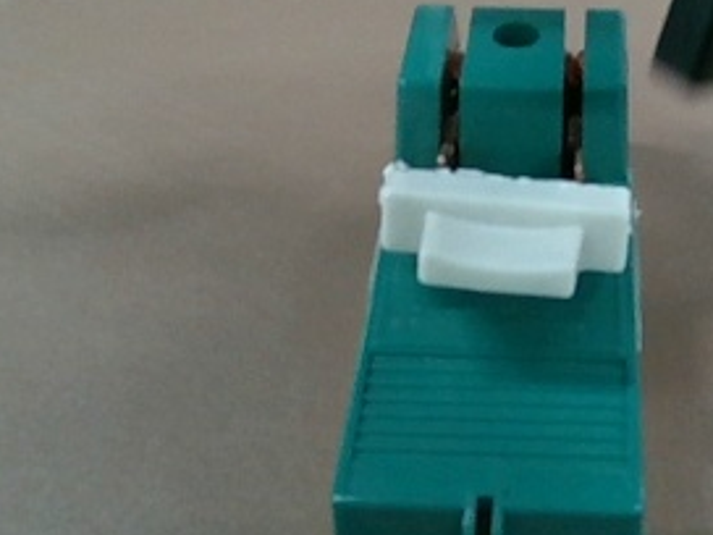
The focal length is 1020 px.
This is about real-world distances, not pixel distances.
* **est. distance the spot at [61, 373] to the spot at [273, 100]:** 0.092 m
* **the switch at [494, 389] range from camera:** 0.151 m
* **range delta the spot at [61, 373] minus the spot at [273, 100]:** -0.058 m
